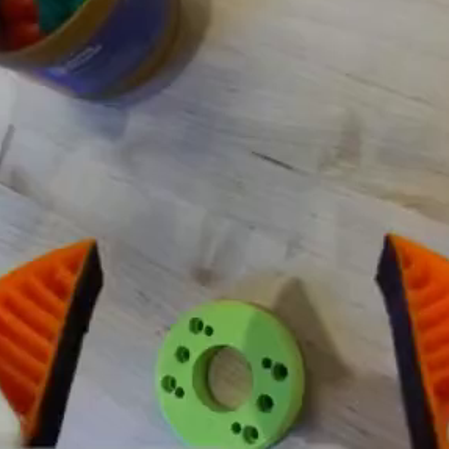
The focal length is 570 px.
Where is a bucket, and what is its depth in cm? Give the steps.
Location: (104, 52)
Endpoints: (3, 66), (178, 5)
Size in the image = √((178 - 3)² + (66 - 5)²) = 185 px
Actual size ≈ 12.1 cm
Depth = focal length · actual size / size in the image = 570 · 12.1 / 185 = 37.3 cm
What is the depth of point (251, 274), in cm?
35.7
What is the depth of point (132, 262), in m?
0.390
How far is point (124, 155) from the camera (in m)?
0.410
